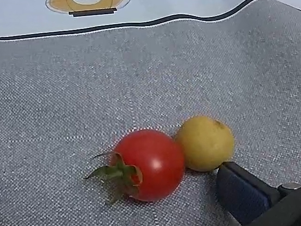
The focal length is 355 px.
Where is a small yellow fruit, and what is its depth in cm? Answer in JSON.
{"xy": [206, 143], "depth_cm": 14.0}
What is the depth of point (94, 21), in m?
0.236
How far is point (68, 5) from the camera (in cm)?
25.3
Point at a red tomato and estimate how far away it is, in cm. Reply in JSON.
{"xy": [154, 165], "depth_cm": 13.0}
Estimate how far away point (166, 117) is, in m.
0.170
